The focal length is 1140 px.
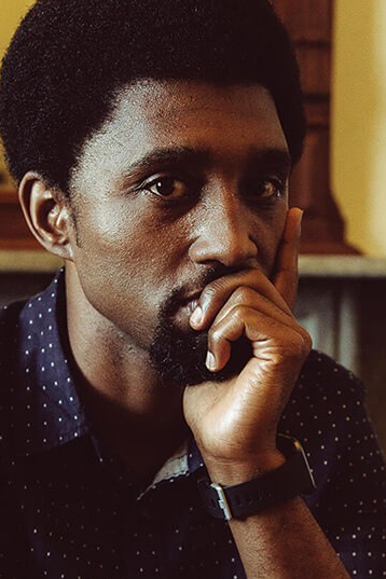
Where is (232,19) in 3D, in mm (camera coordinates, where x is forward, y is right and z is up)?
(1070, 36, 247)

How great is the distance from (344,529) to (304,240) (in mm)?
1125

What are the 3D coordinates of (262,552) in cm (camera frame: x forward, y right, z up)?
(96, 6, -23)

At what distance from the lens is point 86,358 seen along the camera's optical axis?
1151mm

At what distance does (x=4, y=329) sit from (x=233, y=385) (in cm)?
27

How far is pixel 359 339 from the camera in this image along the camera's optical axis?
2.22 meters

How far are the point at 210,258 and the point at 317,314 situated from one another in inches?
48.7

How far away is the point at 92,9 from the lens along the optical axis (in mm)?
1083

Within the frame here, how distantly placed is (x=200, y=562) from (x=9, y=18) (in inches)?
123

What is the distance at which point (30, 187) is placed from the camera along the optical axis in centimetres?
118

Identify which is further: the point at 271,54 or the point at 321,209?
the point at 321,209

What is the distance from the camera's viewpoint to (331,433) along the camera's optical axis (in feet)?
3.89

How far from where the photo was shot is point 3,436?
1051 millimetres

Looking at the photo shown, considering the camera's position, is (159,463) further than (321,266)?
No

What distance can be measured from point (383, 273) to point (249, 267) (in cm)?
114

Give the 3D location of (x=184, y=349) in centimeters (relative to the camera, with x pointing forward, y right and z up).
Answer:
(103, -1, -6)

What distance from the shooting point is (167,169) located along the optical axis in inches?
40.4

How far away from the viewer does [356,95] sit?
7.45 feet

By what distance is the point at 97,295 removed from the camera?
3.59 ft

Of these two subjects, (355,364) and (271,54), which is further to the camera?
(355,364)

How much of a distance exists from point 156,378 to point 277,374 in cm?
17
